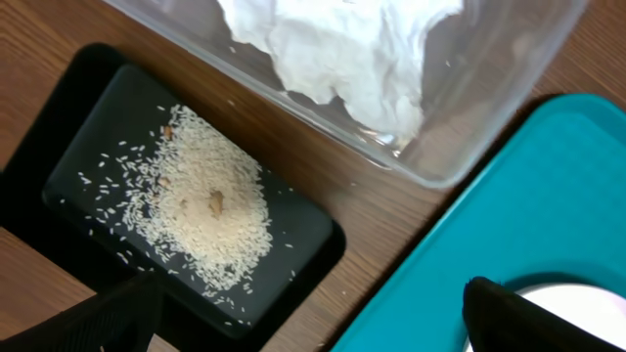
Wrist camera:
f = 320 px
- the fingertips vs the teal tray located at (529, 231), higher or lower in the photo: lower
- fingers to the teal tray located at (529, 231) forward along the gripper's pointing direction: 18 centimeters
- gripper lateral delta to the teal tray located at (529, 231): right by 21 centimeters
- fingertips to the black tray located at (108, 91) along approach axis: 22 centimeters
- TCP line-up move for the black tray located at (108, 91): left by 19 centimeters; up by 2 centimeters
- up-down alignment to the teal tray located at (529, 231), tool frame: down by 11 centimeters
